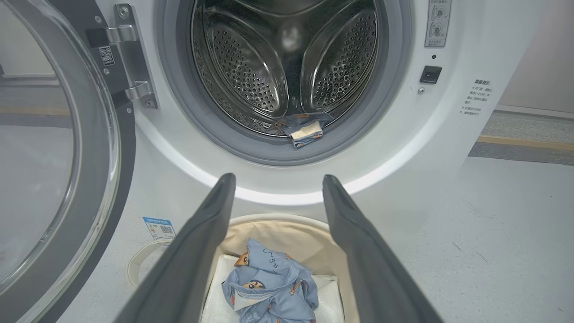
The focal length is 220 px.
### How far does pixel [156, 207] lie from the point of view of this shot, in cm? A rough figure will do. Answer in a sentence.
The camera is 48cm from pixel [156, 207].

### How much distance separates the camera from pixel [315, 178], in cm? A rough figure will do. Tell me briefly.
41cm.

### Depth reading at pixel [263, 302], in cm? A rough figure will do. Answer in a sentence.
It's roughly 35cm from the lens.

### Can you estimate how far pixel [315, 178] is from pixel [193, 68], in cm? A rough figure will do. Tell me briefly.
Estimated: 28cm.

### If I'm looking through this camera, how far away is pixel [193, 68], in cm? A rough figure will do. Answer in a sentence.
It's roughly 35cm from the lens.

